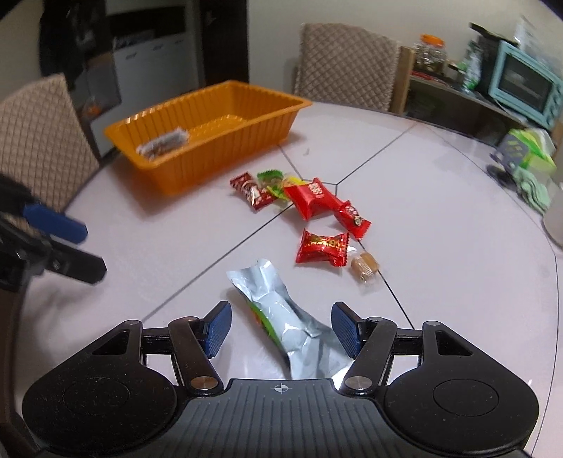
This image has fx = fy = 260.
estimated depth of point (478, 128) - 101 centimeters
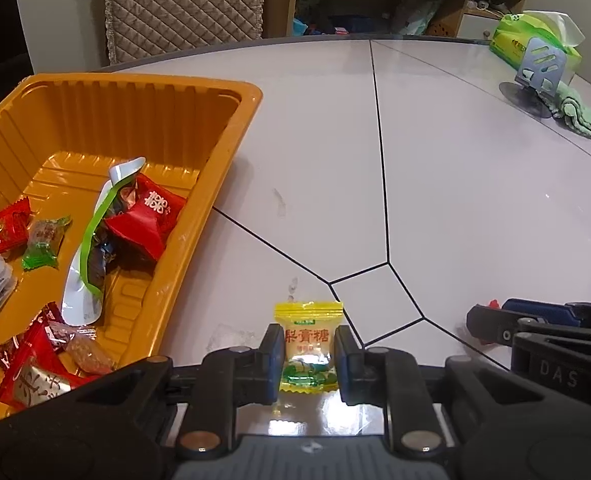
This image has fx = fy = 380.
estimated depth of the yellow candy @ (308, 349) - 15 centimeters
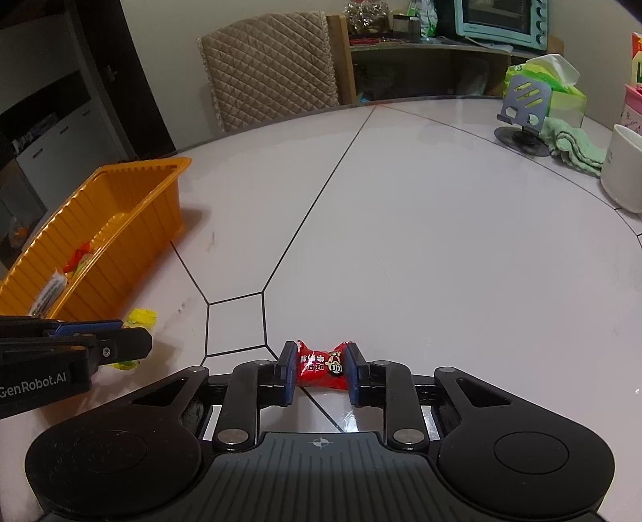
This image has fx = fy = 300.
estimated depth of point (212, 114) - 111 centimeters
